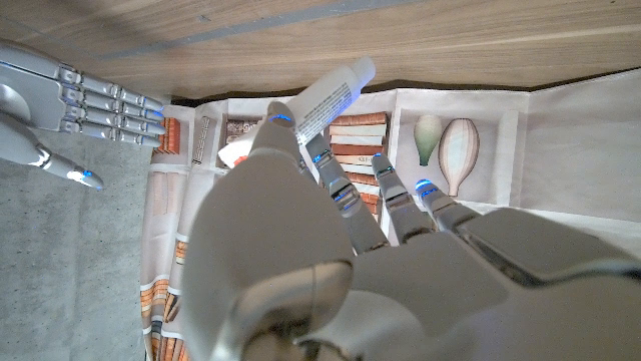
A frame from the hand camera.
nearer item, the point at 169,166 vs the point at 144,176	the point at 169,166
the point at 133,47 range from camera	17.7 inches
spatial distance the point at 169,166 to the point at 72,262	16.3 inches
the point at 509,187 vs the point at 581,22 closest	the point at 581,22
